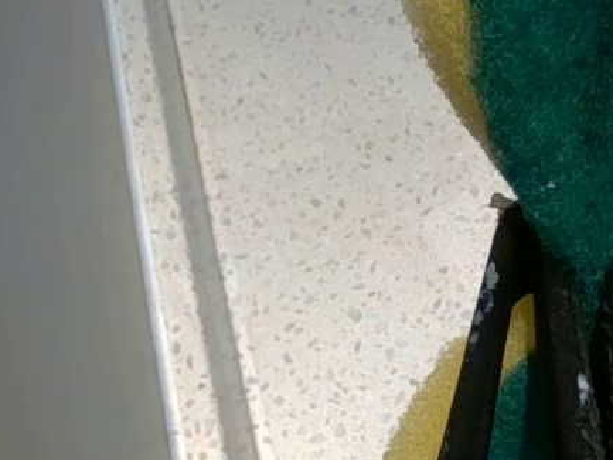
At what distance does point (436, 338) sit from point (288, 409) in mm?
58

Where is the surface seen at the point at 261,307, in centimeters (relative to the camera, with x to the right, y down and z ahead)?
(-1.5, 2.9, 35.6)

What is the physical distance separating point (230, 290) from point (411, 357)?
75 mm

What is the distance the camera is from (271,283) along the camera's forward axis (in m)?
0.360

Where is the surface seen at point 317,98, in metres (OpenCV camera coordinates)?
(0.006, -0.056, 0.402)

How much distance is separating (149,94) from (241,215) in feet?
0.187

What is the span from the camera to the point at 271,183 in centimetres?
38.4

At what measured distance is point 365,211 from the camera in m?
0.367

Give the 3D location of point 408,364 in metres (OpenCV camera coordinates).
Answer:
(0.037, 0.049, 0.331)

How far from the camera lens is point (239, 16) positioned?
0.436 meters

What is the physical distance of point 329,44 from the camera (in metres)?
0.417

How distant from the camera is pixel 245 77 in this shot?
1.366ft

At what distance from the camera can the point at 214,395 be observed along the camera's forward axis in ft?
1.012

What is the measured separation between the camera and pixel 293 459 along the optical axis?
1.063 ft

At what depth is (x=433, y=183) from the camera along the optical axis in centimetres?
36.7
